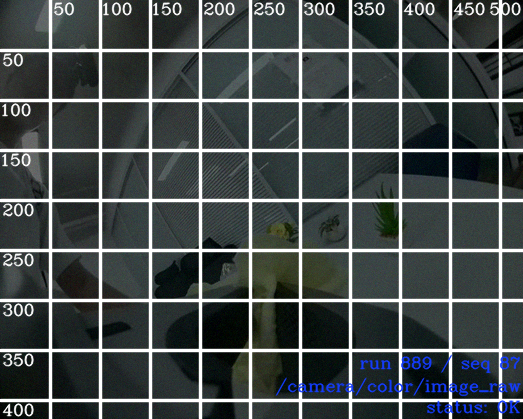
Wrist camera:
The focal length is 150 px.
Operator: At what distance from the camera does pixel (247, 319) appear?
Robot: 9.3 cm.
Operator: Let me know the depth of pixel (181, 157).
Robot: 113.9 cm.
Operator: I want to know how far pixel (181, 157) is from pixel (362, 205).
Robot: 134.5 cm.
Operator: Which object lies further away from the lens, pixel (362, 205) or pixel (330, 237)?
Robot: Pixel (362, 205).
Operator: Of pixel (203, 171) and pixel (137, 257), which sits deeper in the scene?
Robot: Pixel (137, 257).
